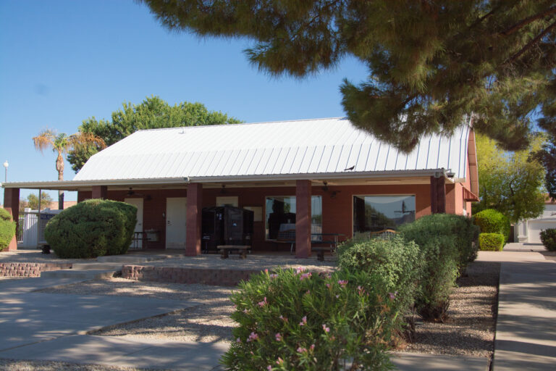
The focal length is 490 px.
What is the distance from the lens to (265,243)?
20422 mm

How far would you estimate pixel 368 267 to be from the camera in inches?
216

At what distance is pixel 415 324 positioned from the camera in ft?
24.0

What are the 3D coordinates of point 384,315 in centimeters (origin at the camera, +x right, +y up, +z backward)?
(80, -98, -367)

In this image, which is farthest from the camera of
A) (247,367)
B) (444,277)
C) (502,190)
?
(502,190)

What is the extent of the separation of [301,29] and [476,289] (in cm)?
696

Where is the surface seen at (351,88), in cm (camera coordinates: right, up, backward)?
(133, 175, -881)

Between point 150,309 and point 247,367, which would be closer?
point 247,367

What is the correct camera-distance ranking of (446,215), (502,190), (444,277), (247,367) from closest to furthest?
(247,367) < (444,277) < (446,215) < (502,190)

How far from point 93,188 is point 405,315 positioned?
49.5 ft

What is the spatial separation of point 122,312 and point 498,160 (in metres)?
29.2

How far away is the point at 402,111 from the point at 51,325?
6.75 meters

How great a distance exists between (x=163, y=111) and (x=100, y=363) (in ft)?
126

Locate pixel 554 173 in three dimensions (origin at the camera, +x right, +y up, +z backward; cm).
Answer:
(1433, 62, -2530)

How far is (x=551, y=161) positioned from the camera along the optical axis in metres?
21.7

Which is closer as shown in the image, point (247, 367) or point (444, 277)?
point (247, 367)

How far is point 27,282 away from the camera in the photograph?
37.9 feet

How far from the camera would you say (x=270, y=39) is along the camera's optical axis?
6.88 meters

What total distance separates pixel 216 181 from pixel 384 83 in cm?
908

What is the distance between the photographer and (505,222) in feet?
85.8

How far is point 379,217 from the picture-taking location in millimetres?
19156

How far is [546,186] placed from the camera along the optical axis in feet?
92.1

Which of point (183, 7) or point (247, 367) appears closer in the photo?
point (247, 367)
